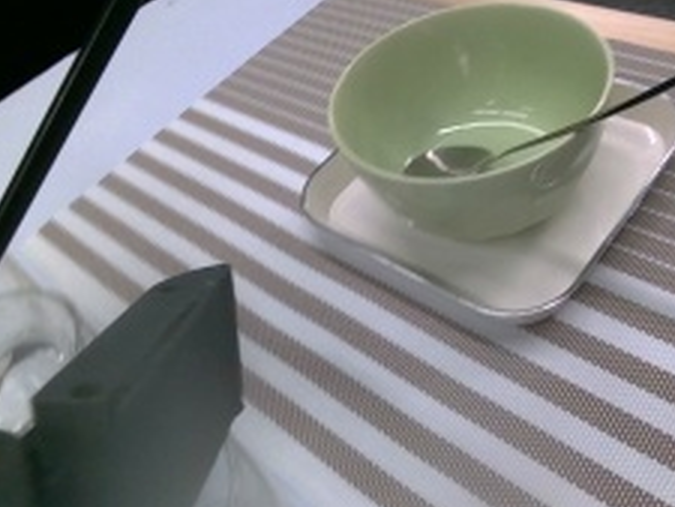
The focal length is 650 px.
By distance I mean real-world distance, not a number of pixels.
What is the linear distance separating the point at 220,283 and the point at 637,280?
0.745 feet

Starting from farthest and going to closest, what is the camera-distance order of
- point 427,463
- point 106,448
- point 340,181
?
point 340,181
point 427,463
point 106,448

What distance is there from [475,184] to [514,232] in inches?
1.92

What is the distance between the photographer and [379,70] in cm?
30.9

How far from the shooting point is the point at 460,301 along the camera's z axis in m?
0.265

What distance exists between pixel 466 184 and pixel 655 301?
0.095m

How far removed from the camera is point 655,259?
0.867 feet

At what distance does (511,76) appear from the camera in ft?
1.020

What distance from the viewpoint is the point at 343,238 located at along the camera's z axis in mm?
308

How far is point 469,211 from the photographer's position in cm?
25.1

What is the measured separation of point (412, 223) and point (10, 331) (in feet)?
0.723

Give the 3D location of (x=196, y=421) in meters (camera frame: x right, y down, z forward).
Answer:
(-0.015, 0.018, 0.071)

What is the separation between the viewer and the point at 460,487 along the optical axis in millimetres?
231

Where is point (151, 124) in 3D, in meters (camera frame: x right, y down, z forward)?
(-0.122, -0.086, 0.453)

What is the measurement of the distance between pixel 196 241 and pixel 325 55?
0.546 feet

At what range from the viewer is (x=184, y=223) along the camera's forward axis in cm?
37.5

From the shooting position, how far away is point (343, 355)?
284 mm

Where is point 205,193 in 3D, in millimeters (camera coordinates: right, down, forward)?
(-74, -34, 387)

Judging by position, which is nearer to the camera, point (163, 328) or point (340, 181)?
point (163, 328)

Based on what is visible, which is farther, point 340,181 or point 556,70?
point 340,181

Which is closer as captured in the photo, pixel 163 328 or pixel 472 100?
pixel 163 328

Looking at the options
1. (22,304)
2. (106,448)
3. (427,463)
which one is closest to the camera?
(106,448)

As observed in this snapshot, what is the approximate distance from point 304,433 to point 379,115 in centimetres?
15.0
